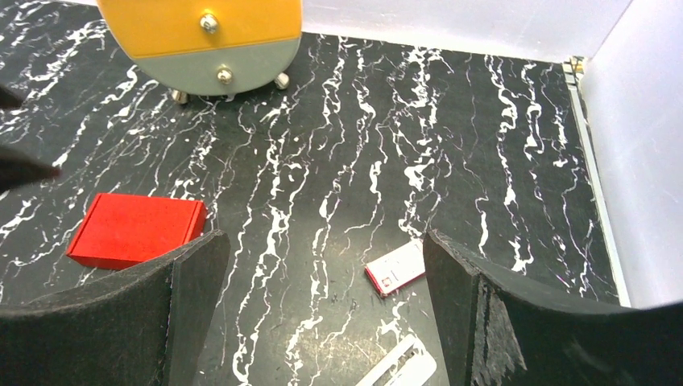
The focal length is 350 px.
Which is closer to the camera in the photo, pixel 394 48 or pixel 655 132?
pixel 655 132

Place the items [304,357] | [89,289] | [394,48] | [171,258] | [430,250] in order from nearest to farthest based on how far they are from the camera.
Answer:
[89,289], [171,258], [430,250], [304,357], [394,48]

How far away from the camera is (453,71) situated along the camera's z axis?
58.5 cm

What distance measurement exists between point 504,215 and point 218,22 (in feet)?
1.398

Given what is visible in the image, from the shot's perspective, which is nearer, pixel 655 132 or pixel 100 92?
pixel 655 132

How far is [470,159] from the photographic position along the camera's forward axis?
0.485m

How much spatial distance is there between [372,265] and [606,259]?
0.918 ft

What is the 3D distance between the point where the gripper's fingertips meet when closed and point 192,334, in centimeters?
6.1

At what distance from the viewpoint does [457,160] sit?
48.4 centimetres

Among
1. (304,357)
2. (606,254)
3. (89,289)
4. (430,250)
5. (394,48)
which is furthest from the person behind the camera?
(394,48)

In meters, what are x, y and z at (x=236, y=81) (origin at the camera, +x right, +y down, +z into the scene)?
(-0.152, -0.165, 0.500)

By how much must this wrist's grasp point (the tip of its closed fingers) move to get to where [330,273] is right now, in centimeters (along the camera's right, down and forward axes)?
(-0.5, 6.9, 24.5)

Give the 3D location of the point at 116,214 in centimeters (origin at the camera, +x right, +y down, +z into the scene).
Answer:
(-25.9, 2.0, 39.7)

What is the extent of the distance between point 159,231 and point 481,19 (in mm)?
588

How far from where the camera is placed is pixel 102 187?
44.9cm

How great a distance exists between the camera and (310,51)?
1.992 feet

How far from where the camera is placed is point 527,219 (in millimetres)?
435

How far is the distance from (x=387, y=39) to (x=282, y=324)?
0.514 metres

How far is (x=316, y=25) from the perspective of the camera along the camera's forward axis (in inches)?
25.15

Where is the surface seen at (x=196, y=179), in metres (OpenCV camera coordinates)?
(-0.192, -0.022, 0.458)

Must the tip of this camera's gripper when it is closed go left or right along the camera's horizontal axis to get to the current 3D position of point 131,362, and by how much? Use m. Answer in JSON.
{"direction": "left", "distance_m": 0.041}

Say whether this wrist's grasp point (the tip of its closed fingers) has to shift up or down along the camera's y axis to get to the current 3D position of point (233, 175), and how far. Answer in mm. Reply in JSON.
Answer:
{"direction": "up", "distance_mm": 45}

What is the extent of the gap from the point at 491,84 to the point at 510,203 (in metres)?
0.229

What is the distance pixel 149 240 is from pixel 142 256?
0.020 meters

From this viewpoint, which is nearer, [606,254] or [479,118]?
[606,254]

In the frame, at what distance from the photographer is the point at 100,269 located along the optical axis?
1.277ft

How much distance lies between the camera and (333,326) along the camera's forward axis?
36.3cm
